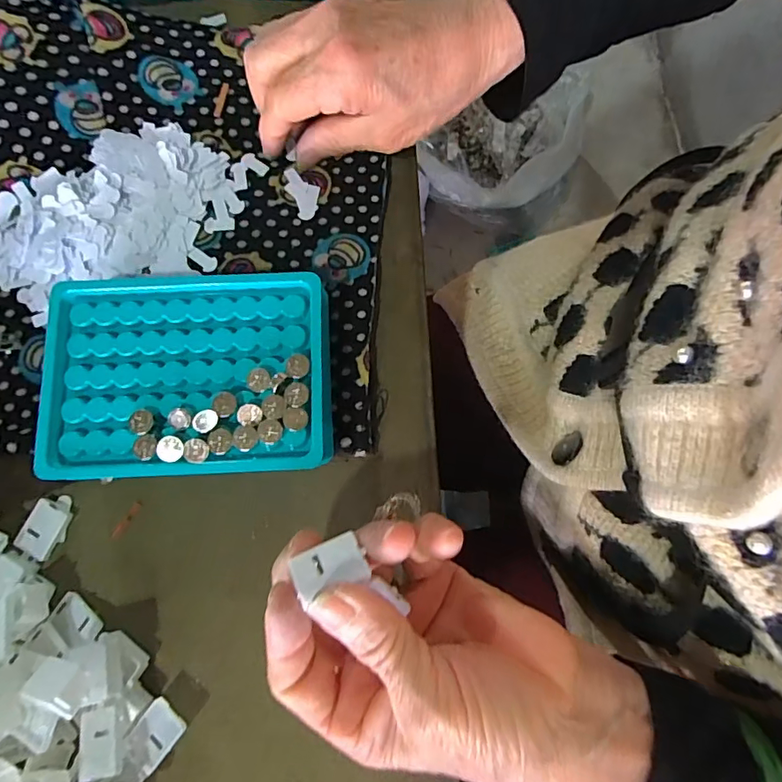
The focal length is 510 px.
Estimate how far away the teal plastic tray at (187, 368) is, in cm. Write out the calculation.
Endpoints: (41, 375), (329, 375)
Actual size: about 14.4 cm
Size in the image = 329 - 41 = 288 px
Depth = focal length * actual size / size in the image = 510 * 14.4 / 288 = 25.5 cm
